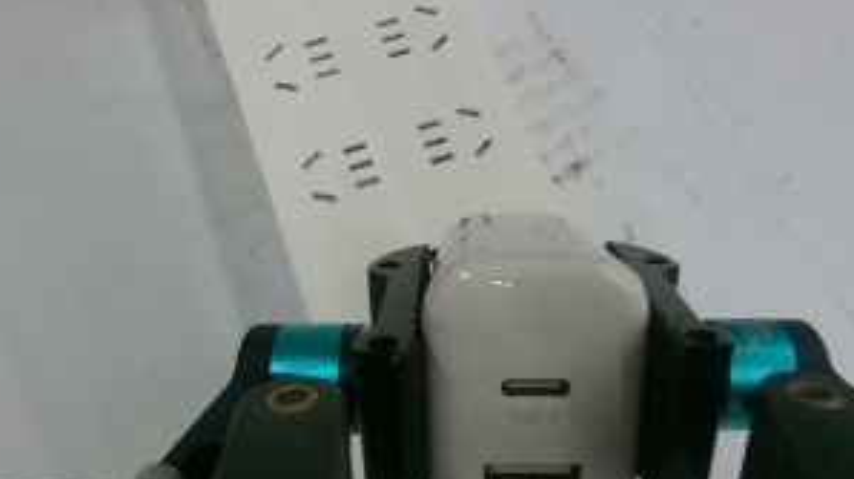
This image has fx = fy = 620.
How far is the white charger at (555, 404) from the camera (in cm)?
9.7
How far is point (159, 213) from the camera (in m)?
0.221
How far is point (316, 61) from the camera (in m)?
0.206
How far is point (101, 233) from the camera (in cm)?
21.8
